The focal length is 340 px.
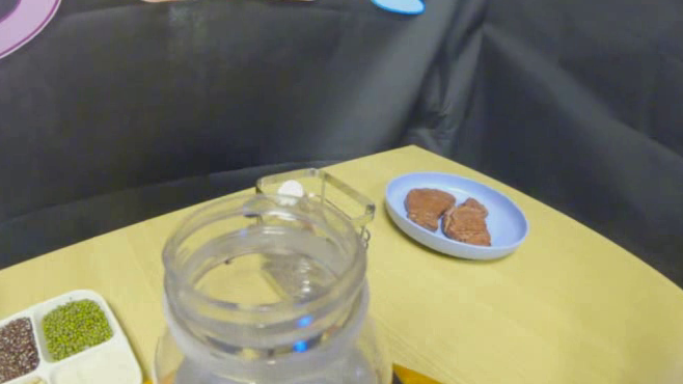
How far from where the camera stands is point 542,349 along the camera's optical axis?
0.818 feet

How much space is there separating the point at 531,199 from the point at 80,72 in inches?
30.21

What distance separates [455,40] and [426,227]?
69.8 cm

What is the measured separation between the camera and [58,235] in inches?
15.34

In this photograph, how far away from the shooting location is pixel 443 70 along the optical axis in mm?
820

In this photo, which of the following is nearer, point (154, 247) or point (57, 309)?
point (57, 309)

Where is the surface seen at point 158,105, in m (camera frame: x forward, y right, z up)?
(0.440, -0.263, 0.158)

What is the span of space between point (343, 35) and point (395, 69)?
0.167 m

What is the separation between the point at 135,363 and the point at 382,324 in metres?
0.199

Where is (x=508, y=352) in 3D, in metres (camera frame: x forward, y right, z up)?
(0.244, 0.154, -0.153)

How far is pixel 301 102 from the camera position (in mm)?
604

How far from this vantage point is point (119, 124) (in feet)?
1.346

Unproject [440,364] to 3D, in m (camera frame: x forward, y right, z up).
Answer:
(0.227, 0.083, -0.151)

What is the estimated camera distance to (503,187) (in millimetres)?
590

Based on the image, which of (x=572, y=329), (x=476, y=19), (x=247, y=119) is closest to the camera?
(x=572, y=329)

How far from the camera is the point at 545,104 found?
814 mm

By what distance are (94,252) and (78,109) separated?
0.243m

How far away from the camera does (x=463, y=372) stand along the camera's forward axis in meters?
0.221

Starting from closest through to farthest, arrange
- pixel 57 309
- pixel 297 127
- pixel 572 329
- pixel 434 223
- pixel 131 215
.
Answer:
pixel 57 309 < pixel 572 329 < pixel 434 223 < pixel 131 215 < pixel 297 127

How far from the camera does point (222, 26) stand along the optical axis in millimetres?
450

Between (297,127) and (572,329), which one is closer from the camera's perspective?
(572,329)

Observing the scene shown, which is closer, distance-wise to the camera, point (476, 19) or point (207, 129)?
point (207, 129)

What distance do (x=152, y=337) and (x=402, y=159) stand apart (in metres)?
0.572
